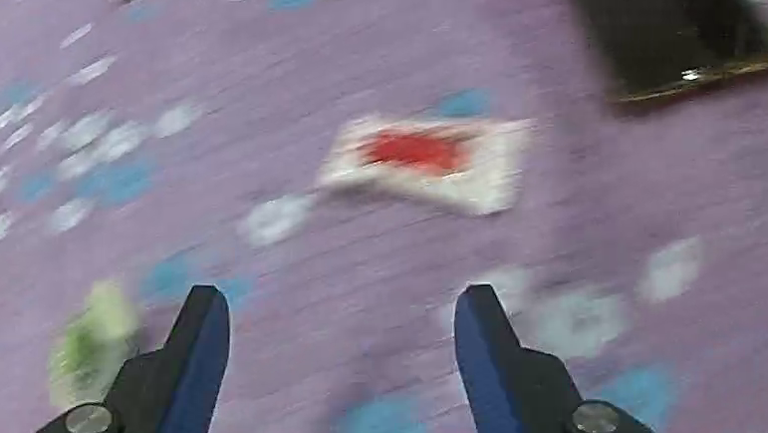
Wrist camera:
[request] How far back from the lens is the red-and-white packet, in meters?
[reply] 0.219 metres.
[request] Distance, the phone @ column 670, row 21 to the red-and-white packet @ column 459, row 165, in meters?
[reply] 0.105 metres.
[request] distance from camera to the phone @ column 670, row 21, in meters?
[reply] 0.216 metres.
